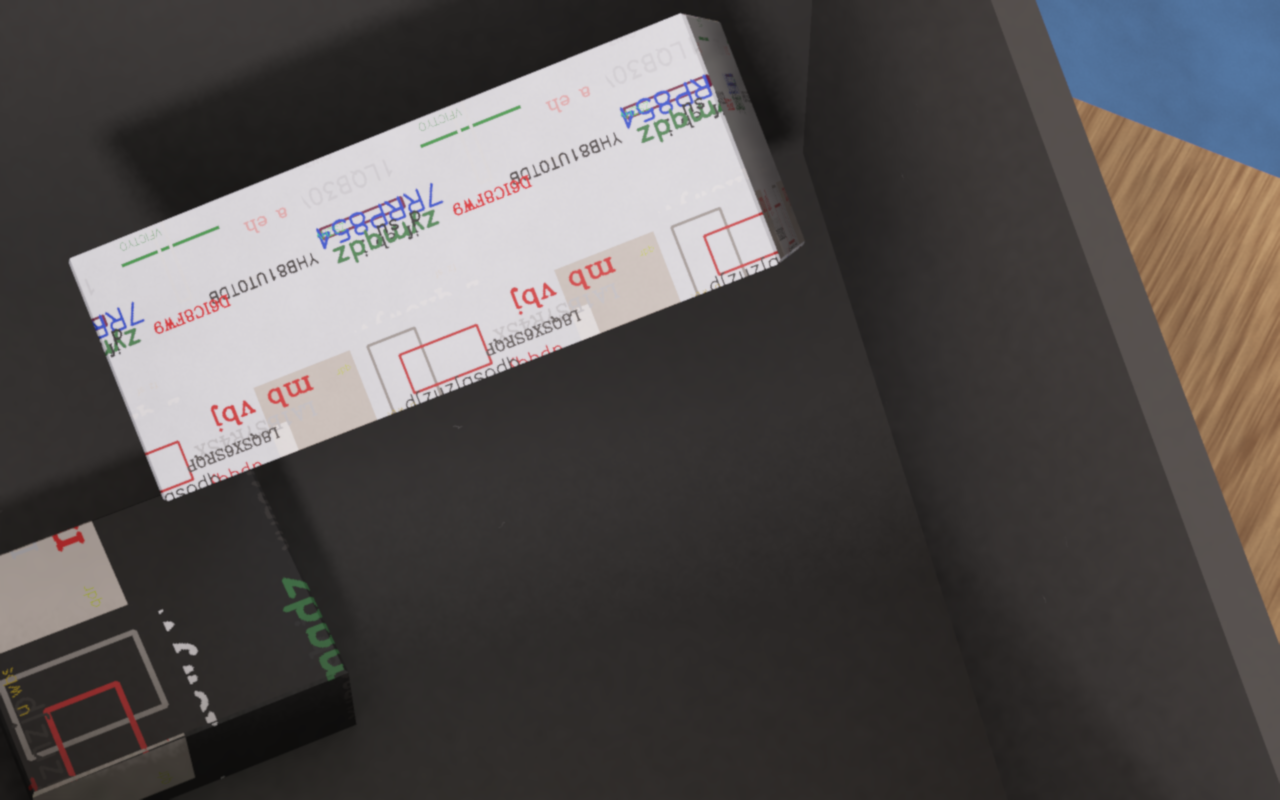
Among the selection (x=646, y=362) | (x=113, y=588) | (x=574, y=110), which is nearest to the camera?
(x=574, y=110)

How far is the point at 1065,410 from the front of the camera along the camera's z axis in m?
0.720

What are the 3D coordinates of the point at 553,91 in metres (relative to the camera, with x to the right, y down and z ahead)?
(-0.020, -0.072, 0.780)

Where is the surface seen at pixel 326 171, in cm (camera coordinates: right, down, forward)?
(-7.4, -5.4, 78.7)

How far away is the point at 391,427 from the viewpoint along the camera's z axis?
0.918 metres

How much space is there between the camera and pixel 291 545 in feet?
2.942

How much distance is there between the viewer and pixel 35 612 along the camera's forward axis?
0.851m

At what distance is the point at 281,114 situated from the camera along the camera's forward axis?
90.7 centimetres

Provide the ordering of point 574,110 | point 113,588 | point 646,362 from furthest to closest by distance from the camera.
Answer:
1. point 646,362
2. point 113,588
3. point 574,110

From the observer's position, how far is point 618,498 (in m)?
0.905

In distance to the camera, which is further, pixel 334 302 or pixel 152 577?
pixel 152 577

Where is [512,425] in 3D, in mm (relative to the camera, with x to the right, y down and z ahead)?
(-35, 7, 918)

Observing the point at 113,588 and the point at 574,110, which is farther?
the point at 113,588

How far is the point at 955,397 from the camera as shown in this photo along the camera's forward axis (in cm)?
82.7

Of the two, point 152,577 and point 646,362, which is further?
point 646,362

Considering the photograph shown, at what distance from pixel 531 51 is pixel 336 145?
0.062 meters

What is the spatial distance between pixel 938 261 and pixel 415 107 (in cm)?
17.3

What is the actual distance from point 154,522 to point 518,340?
135 mm

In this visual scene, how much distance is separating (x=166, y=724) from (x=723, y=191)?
19.8 cm

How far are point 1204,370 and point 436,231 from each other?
0.835ft

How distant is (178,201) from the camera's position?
3.043 feet

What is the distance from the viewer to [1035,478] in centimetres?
75.9

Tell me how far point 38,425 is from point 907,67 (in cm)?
26.9
